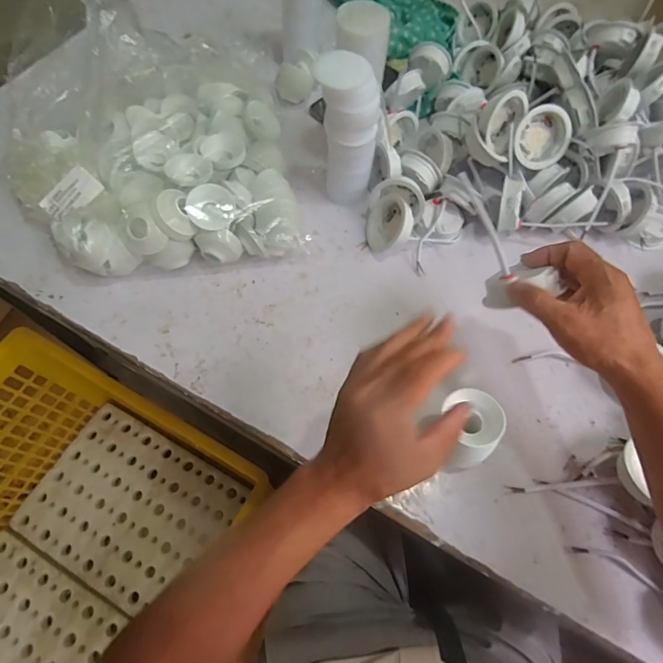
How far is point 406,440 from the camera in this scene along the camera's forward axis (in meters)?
0.276

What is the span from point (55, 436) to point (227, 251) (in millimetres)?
921

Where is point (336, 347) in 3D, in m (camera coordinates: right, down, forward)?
(0.006, 0.019, 0.504)

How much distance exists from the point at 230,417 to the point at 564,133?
1.743ft

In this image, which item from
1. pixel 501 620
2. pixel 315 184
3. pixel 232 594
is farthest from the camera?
pixel 315 184

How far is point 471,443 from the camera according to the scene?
1.269 ft

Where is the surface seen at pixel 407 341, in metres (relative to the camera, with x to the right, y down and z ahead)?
(0.055, 0.007, 0.303)

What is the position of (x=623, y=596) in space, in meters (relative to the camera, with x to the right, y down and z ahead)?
(0.274, 0.249, 0.389)

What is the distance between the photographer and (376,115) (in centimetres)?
49.1

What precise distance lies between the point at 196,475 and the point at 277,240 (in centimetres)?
82.0

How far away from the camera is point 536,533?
1.361 ft

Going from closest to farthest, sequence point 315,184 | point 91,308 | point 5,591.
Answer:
point 91,308 < point 315,184 < point 5,591

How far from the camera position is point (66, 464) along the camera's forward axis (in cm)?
112.1

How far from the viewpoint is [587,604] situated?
0.387 metres

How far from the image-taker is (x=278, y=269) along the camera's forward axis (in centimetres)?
55.4

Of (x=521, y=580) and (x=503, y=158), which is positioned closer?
(x=521, y=580)

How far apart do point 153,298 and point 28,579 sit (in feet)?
3.025

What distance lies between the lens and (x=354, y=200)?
1.917 ft

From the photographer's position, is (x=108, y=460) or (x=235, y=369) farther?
(x=108, y=460)

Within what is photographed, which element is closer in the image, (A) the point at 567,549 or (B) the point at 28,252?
(A) the point at 567,549

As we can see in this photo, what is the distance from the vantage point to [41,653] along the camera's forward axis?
36.74 inches

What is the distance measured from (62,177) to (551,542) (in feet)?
2.232

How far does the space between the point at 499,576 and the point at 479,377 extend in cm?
20.2
